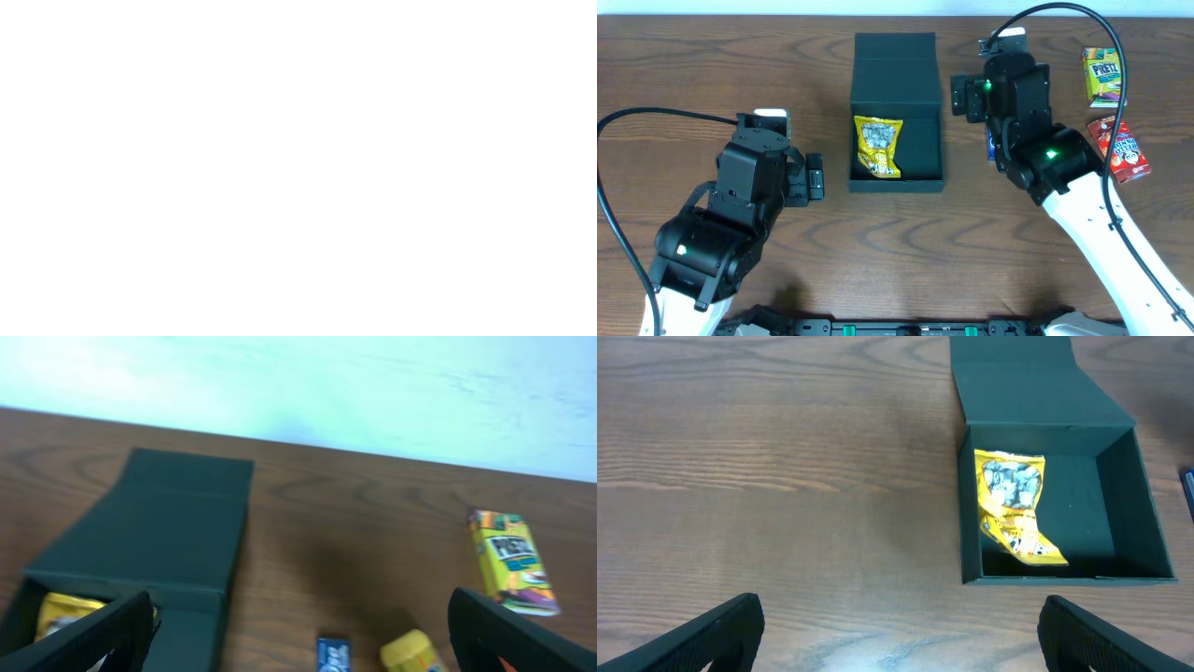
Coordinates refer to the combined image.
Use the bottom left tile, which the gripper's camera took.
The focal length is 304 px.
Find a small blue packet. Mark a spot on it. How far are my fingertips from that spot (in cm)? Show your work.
Where the fingertips would meet: at (294, 613), depth ≈ 9.5 cm
Small blue packet: at (334, 654), depth ≈ 34.0 cm
Ahead = object depth - fingertip depth = 34.0 - 9.5 = 24.5 cm
Right of the fingertips ≈ 4.4 cm
Down from the fingertips ≈ 13.7 cm
Straight-line distance = √(ahead² + right² + down²) = √(24.5² + 4.4² + 13.7²) = 28.4 cm
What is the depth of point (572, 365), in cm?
43.7
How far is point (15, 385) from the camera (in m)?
0.501
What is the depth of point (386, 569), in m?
0.428
